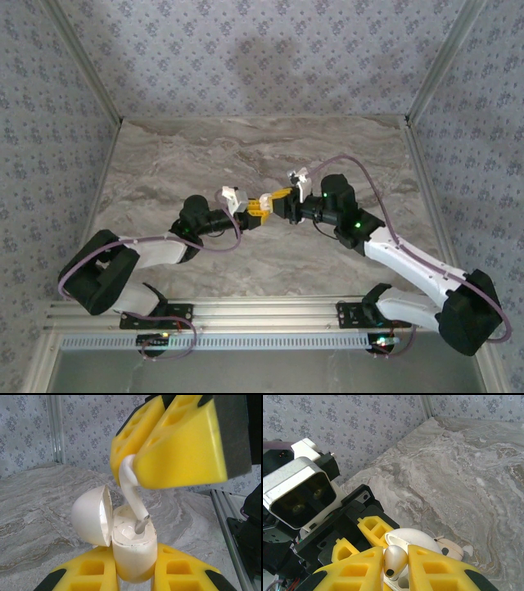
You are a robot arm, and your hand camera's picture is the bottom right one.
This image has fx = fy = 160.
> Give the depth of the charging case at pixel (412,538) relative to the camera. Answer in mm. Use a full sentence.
Measured from the camera, the charging case at pixel (412,538) is 110 mm away.
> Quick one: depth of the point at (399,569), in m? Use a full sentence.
The distance from the camera to the point at (399,569) is 0.08 m.
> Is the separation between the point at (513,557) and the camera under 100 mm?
No.
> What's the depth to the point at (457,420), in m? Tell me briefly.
The point at (457,420) is at a depth of 0.64 m.
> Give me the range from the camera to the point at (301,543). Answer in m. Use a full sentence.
The camera is separated from the point at (301,543) by 0.14 m.
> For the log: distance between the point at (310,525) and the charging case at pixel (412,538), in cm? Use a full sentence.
A straight line from the point at (310,525) to the charging case at pixel (412,538) would be 10 cm long.
